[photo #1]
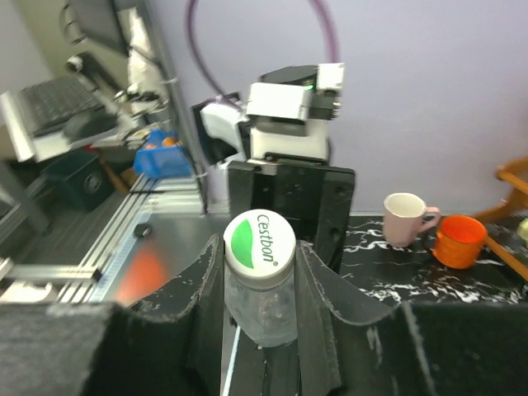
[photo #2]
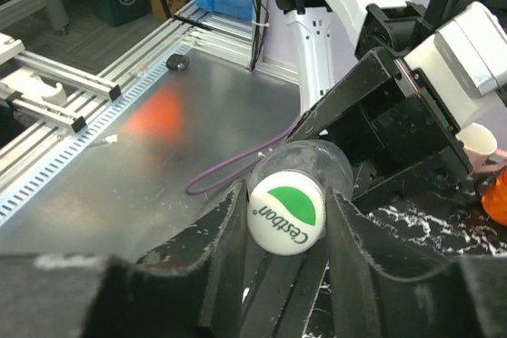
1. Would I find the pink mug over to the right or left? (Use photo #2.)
right
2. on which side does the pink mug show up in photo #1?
right
